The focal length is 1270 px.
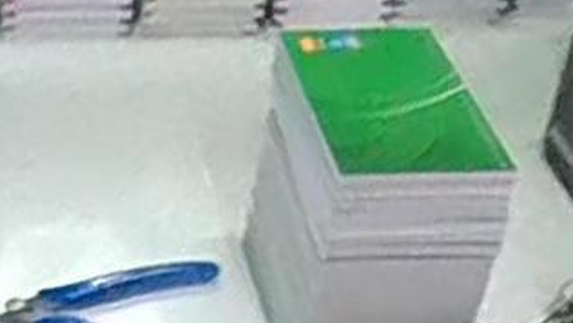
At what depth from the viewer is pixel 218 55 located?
0.86 metres

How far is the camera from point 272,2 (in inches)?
34.81

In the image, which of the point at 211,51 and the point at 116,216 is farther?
the point at 211,51

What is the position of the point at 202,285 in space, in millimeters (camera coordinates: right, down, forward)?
(-44, 65, 659)

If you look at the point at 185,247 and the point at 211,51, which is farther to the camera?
the point at 211,51

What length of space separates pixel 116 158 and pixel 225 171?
0.07m

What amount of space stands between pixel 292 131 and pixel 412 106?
0.187ft

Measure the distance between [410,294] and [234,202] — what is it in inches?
6.80

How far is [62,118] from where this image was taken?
0.79m

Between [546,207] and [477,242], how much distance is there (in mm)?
227

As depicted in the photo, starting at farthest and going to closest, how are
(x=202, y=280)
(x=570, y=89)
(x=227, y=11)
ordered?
(x=227, y=11) > (x=570, y=89) > (x=202, y=280)

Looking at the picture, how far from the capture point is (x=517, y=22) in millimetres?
937

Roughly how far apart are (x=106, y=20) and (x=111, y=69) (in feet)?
0.14

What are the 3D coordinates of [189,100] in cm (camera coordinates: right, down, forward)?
(-6.3, -3.9, 81.7)

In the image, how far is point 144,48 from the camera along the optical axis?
864mm

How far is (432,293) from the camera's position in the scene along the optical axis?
1.898ft

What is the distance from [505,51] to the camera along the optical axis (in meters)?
0.92

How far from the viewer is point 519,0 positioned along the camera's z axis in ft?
3.12

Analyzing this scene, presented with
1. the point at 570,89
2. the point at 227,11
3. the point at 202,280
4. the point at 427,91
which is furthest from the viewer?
the point at 227,11

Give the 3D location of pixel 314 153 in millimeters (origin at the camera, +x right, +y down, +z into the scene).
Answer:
(13, -4, 572)

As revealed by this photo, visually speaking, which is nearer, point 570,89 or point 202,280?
point 202,280

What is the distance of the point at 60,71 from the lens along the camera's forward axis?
82.2 centimetres

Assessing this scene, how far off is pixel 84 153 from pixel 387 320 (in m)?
0.26
